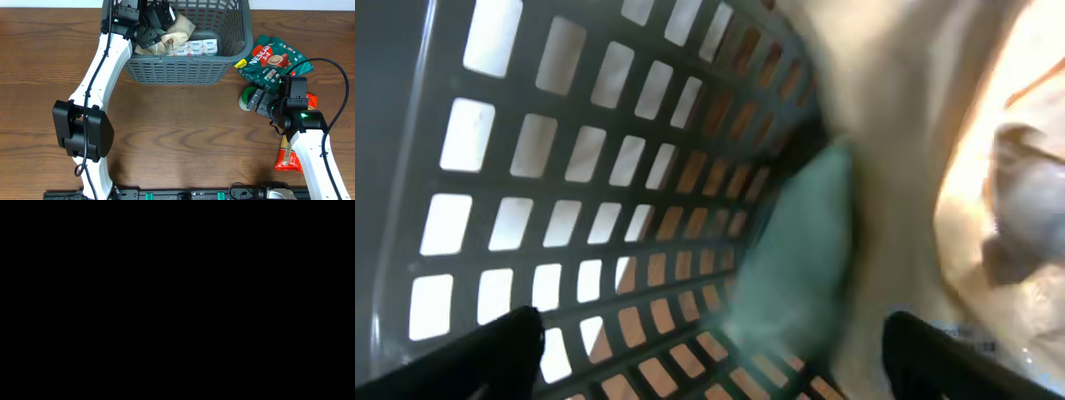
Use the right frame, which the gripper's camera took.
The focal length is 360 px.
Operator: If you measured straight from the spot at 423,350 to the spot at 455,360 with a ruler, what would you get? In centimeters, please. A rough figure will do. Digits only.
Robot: 10
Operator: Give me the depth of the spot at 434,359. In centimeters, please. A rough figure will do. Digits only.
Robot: 6
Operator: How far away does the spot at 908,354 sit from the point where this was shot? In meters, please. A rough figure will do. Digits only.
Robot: 0.08
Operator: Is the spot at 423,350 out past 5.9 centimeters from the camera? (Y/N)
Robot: Y
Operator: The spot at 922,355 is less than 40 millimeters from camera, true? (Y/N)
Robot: N
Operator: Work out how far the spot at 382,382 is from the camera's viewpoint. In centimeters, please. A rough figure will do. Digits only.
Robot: 6
